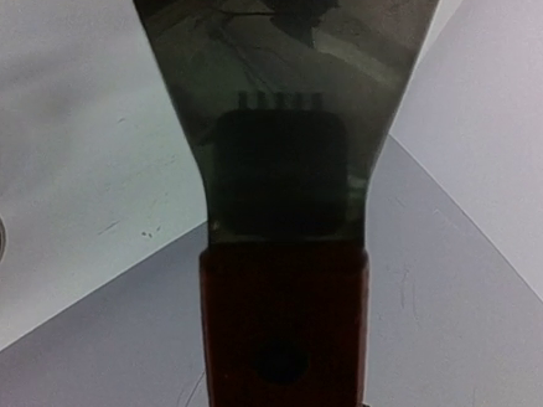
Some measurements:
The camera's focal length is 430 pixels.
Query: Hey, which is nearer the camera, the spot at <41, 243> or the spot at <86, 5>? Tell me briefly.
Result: It's the spot at <86, 5>.
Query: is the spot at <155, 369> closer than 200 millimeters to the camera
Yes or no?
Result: No
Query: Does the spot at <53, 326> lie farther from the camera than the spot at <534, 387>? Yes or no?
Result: No
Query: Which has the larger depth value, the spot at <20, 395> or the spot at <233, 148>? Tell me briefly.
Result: I think the spot at <20, 395>.
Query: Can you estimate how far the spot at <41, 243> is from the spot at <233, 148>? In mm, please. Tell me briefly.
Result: 215 millimeters or so.
